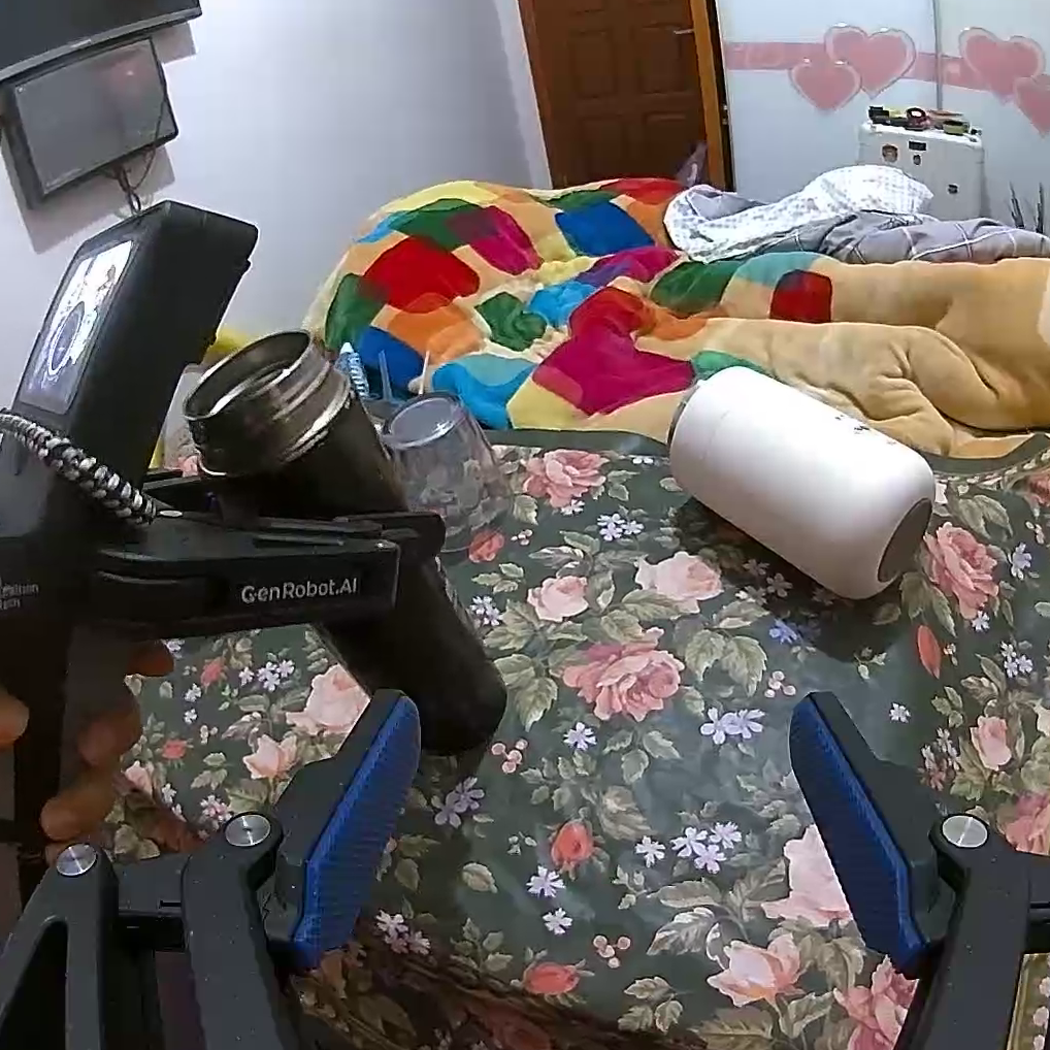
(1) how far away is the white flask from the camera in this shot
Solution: 29.1cm
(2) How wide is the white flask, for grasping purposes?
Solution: 7.9cm
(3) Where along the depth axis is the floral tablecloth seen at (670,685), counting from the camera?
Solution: 30.9cm
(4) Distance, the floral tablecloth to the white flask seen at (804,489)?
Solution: 11.5cm
